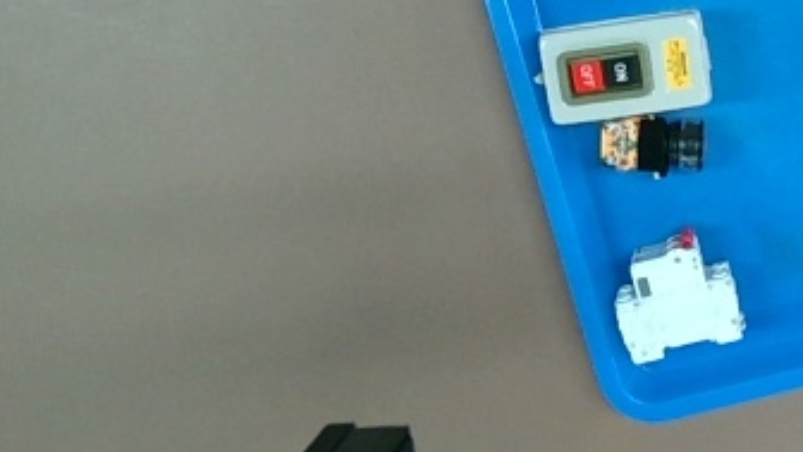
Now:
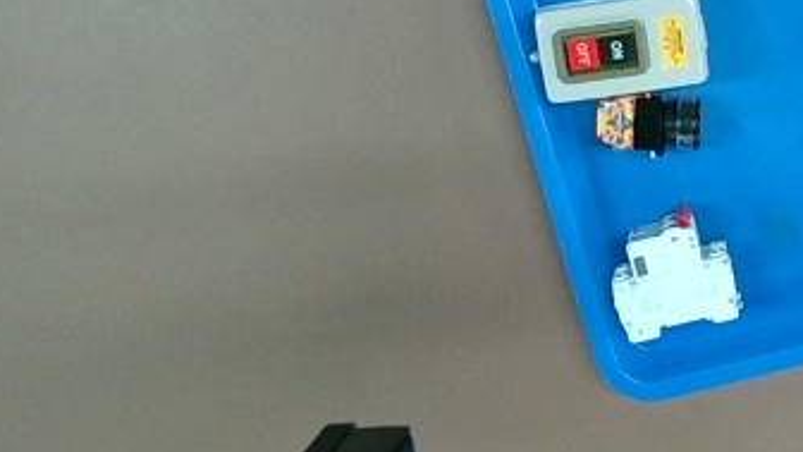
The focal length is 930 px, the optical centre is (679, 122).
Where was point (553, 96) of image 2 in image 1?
[557, 118]
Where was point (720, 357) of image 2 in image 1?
[724, 378]
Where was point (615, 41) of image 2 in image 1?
[619, 63]
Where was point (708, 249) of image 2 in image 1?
[711, 270]
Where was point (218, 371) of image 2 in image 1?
[222, 392]
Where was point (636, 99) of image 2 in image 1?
[640, 120]
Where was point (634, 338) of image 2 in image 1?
[638, 359]
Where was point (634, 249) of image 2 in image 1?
[638, 270]
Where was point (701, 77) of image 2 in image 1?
[704, 99]
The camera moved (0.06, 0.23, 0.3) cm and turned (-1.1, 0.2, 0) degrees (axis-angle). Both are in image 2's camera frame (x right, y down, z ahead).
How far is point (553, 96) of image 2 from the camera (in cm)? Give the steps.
Match in image 1: (557, 118)
Lens distortion: small
Corrected for the turn = (557, 118) rotated by (1.1, -0.2, 0) degrees = (554, 100)
Parallax in y = 100 − 96 = 4 px, too small to triangulate
Estimated depth ≈ 55.9 cm
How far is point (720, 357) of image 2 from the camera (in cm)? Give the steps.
Match in image 1: (724, 378)
Lens distortion: small
Corrected for the turn = (724, 378) rotated by (1.1, -0.2, 0) degrees = (721, 359)
Parallax in y = 359 − 357 = 2 px, too small to triangulate
Estimated depth ≈ 62.3 cm
